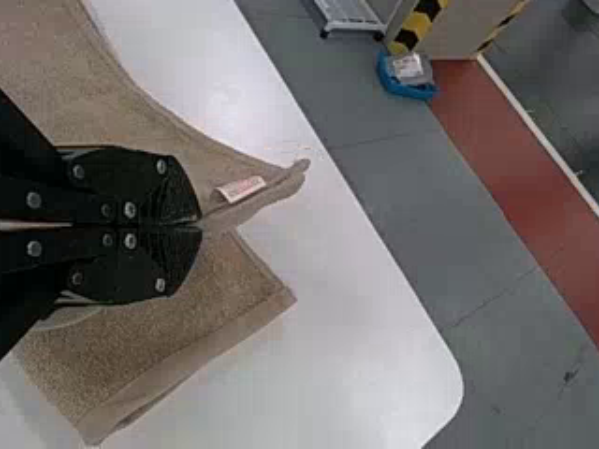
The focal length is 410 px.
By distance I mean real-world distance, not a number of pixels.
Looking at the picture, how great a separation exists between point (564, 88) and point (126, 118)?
147.58 inches

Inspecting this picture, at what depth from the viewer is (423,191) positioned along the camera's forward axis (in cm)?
174.0

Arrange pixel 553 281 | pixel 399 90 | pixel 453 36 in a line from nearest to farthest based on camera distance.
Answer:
1. pixel 553 281
2. pixel 399 90
3. pixel 453 36

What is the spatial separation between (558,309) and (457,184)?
72.2 centimetres

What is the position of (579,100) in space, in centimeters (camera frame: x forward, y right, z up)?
(312.3, 230.3, 102.9)

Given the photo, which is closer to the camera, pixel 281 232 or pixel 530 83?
pixel 281 232

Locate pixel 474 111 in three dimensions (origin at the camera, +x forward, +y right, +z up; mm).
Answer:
(2291, 1026, 666)

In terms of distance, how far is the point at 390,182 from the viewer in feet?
5.522

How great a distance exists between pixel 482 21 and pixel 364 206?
155.0 centimetres

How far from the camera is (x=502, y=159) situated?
2.141 metres

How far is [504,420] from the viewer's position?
1330 mm

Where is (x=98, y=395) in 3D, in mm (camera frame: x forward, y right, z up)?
(262, -123, -106)

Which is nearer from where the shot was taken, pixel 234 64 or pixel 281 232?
pixel 281 232

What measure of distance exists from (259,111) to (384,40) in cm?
208.9

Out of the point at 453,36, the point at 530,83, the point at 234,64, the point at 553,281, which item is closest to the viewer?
the point at 234,64

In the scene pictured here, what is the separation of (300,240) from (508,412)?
137.5cm

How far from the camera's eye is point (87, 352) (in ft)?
0.887

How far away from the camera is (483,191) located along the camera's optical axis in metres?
1.922

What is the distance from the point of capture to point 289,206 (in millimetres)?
390

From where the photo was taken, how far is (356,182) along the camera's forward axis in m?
1.607

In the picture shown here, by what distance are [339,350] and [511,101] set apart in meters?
2.781

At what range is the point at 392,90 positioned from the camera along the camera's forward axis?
6.617 ft

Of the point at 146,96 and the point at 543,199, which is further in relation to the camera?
the point at 543,199
